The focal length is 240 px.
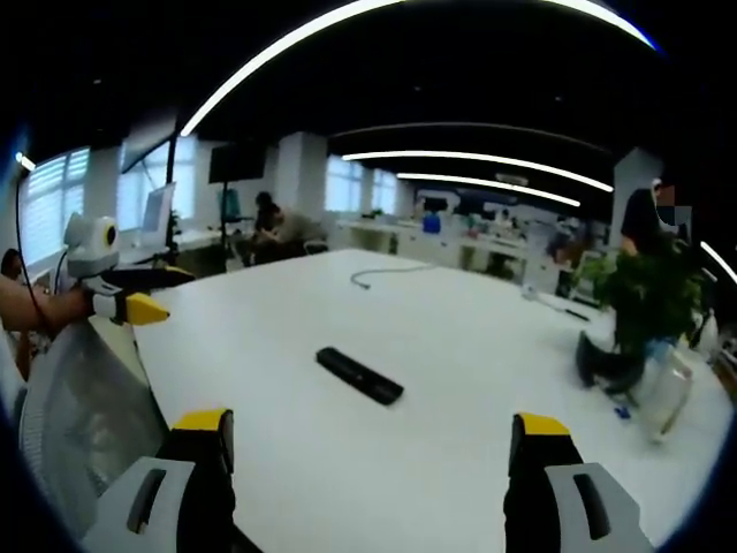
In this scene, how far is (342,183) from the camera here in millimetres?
5177

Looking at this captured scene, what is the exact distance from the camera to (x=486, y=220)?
5015 millimetres

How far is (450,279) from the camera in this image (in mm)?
923

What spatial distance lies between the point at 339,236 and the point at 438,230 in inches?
55.83

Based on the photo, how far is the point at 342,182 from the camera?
516.7 cm

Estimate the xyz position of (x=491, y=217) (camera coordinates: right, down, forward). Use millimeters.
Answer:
(2901, -1915, 5101)

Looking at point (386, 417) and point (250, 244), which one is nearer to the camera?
point (386, 417)

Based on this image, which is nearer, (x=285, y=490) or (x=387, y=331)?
(x=285, y=490)

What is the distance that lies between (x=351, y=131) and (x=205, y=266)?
332.3cm

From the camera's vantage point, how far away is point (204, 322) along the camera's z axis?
44.2 centimetres

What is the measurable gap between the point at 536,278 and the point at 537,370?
7.815 ft

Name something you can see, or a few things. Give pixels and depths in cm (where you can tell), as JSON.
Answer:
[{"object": "table", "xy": [461, 346], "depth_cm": 44.8}, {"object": "clear container", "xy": [667, 398]}, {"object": "potted plant", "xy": [645, 300]}, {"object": "remote control", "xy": [359, 375], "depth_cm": 32.7}, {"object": "dark cable", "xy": [371, 272]}]

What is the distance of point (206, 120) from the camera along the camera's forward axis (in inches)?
100.66

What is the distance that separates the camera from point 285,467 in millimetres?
190

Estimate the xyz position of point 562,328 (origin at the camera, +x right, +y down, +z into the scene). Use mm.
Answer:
(562, 92, 545)

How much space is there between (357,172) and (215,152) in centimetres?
434.8

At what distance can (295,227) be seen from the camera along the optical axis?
2.305 metres
